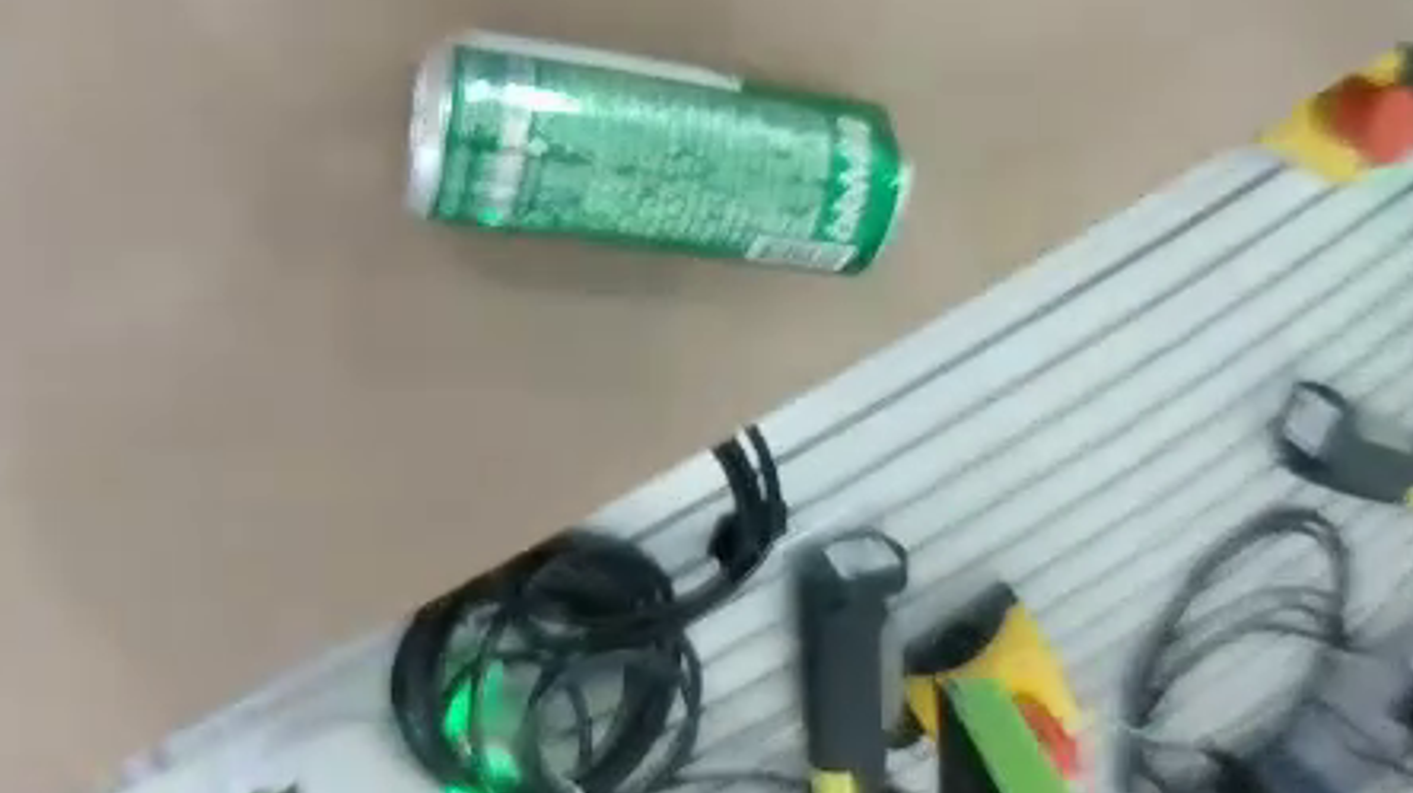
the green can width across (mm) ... 47
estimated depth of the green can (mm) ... 277
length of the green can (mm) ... 133
